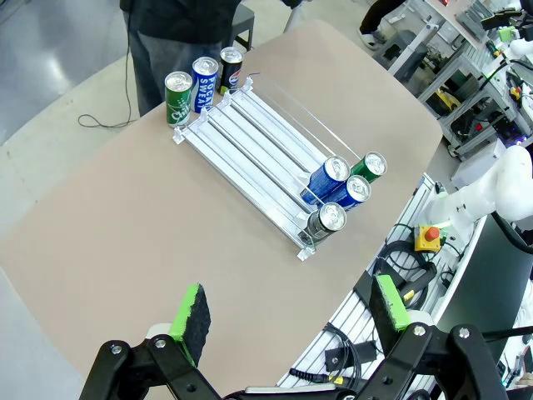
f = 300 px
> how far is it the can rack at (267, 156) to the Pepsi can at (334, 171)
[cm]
Approximately 18.2 cm
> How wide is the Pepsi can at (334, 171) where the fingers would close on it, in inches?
Approximately 1.9 in
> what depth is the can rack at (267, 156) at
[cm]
Approximately 66.4 cm
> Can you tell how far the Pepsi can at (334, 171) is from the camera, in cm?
Approximately 53.5 cm
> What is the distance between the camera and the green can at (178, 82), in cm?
Approximately 52.5 cm
